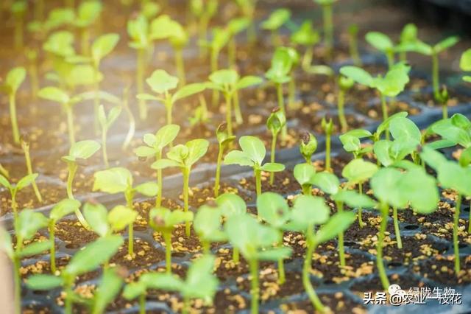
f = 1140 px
The thin green stem @ 380,247 length? I need it in m.
Answer: Approx. 0.043 meters
Estimate the thin green stem @ 380,247's real width, not how big it looks in the image. I need it in m.
Answer: Approx. 0.003 meters
Can I get the width of the sprout @ 401,197? I need it in m.
Answer: Approx. 0.031 meters
Which object is physically larger, the sprout @ 401,197 or the green leaf @ 93,255?
Answer: The sprout
